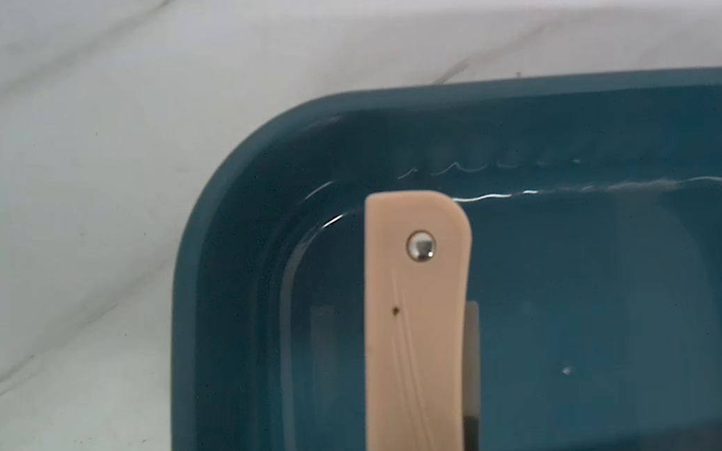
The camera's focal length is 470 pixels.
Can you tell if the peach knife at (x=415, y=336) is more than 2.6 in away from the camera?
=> yes
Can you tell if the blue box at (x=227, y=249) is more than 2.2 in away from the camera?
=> yes
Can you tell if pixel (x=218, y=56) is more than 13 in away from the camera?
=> no
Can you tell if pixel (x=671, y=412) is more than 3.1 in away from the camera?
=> yes
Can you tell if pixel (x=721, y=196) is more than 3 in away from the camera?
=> yes
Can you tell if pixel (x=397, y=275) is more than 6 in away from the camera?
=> no
